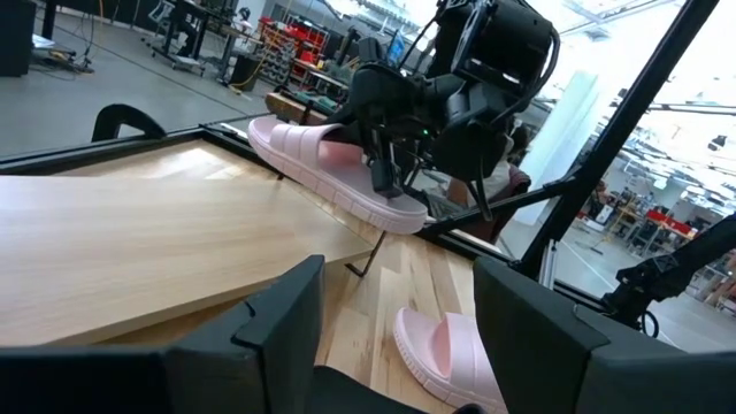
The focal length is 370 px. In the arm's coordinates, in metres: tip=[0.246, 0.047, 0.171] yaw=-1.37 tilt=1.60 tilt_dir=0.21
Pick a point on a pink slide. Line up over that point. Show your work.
Pink slide: pixel (334, 170)
Going straight down, the gripper lands: below the image
Offset right in the image ~ -0.032 m
Offset up in the image ~ 0.305 m
Image right, in the arm's axes = (cos(yaw), sin(yaw)) = (cos(-1.37), sin(-1.37)) = (0.199, -0.980)
Image up, in the arm's axes = (-sin(yaw), cos(yaw)) = (0.980, 0.199)
Move = offset right * image right + offset up * image up = -0.032 * (0.199, -0.980) + 0.305 * (0.980, 0.199) = (0.293, 0.092) m
New position = tip + move = (0.246, 0.047) + (0.293, 0.092) = (0.539, 0.139) m
Distance to move = sqrt(0.293**2 + 0.092**2) = 0.307 m
Lined up already (within 0.02 m)? 0.307 >= 0.02, so no
